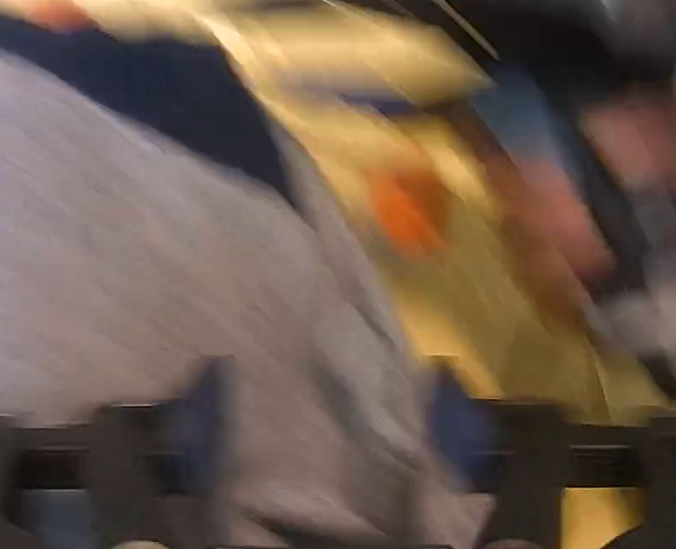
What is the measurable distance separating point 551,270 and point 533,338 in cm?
7.8

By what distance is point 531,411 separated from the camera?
0.325 ft

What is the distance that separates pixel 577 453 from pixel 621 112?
0.545 feet

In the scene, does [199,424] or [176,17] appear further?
[176,17]

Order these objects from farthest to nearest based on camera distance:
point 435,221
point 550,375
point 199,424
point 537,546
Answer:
point 435,221 > point 550,375 > point 199,424 > point 537,546

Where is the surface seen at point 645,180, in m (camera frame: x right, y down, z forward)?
(0.111, -0.032, 0.209)

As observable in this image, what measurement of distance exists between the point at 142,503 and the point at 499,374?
0.224 meters

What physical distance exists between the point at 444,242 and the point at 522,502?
0.825 ft

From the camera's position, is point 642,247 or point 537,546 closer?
point 537,546

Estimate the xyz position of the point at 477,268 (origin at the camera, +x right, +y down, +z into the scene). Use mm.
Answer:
(71, -2, 318)

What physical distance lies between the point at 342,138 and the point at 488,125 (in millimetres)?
117

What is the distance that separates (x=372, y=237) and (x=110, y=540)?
23.8 cm

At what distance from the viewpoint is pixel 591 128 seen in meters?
0.213

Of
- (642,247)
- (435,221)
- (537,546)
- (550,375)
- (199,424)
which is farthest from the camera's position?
(435,221)

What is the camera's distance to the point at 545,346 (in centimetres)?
30.2

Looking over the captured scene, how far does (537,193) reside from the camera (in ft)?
0.742

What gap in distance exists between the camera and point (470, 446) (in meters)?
0.089

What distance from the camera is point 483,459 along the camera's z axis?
0.284 feet

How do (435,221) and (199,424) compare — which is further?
(435,221)

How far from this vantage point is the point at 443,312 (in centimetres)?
28.5

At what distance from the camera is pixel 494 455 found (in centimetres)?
8.6

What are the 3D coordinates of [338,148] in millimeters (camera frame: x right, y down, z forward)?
(0, -65, 327)

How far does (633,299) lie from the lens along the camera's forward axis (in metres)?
0.218
